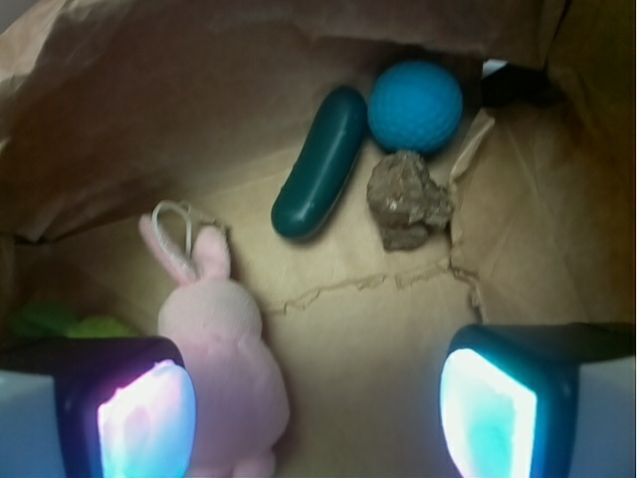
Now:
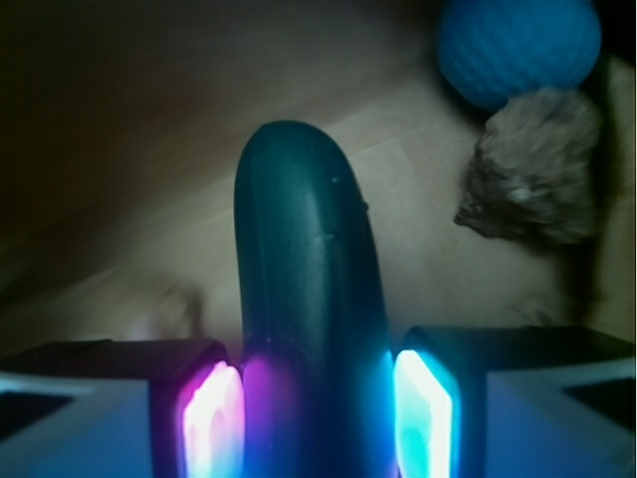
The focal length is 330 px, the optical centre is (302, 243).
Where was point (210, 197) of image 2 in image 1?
[243, 155]
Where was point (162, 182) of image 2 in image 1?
[214, 140]
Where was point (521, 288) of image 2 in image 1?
[440, 240]
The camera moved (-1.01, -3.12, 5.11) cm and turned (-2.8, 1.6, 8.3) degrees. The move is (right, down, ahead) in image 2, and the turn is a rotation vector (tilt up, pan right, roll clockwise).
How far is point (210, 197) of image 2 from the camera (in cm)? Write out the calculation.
Same point in image 1: (243, 155)
Lens distortion: small
Corrected for the turn = (243, 155) rotated by (2.8, -1.6, -8.3) degrees = (219, 147)
Disparity in y = 147 - 197 = -50 px
Pixels from centre = 147 - 243 = -96 px
Depth = (focal length × move down - pixels from centre × move ahead) / disparity = (330 × (-3.12) - (-96) × 5.11) / (-50) = (-1029.6 - (-490.56)) / (-50) = -539.04 / (-50) = 10.8 cm
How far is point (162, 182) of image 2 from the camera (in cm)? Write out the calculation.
Same point in image 1: (214, 140)
Lens distortion: small
Corrected for the turn = (214, 140) rotated by (2.8, -1.6, -8.3) degrees = (187, 136)
Disparity in y = 136 - 182 = -46 px
Pixels from centre = 136 - 243 = -107 px
Depth = (focal length × move down - pixels from centre × move ahead) / disparity = (330 × (-3.12) - (-107) × 5.11) / (-46) = (-1029.6 - (-546.77)) / (-46) = -482.83 / (-46) = 10.5 cm
